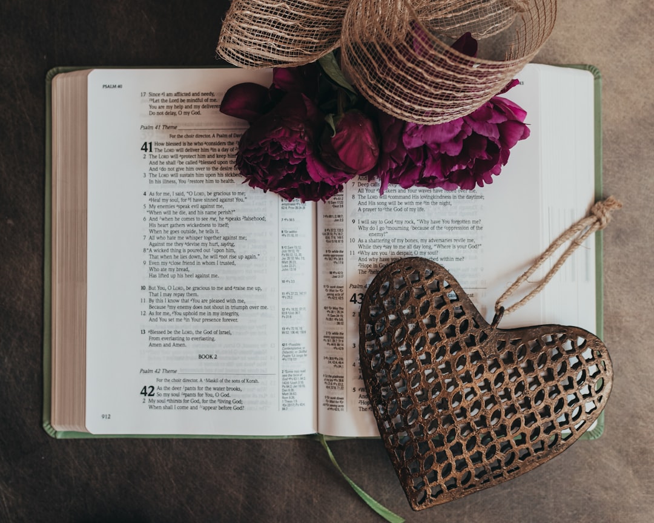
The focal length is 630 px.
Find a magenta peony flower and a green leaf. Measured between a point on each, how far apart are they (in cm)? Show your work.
Magenta peony flower: at (450, 140), depth ~ 32.3 cm
Green leaf: at (336, 75), depth ~ 33.0 cm
Offset across the image ~ 6.8 cm
Depth offset = 33.0 - 32.3 = 0.7 cm
Straight-line distance = sqrt(offset across the image**2 + depth offset**2) = sqrt(6.8**2 + 0.7**2) = 6.8 cm
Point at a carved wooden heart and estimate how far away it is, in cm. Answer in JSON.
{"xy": [469, 385], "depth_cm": 35.6}
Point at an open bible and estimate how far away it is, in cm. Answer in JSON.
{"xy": [267, 264], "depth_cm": 37.6}
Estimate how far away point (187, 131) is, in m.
0.38
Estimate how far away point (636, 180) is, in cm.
38.2
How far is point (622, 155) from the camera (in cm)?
38.2
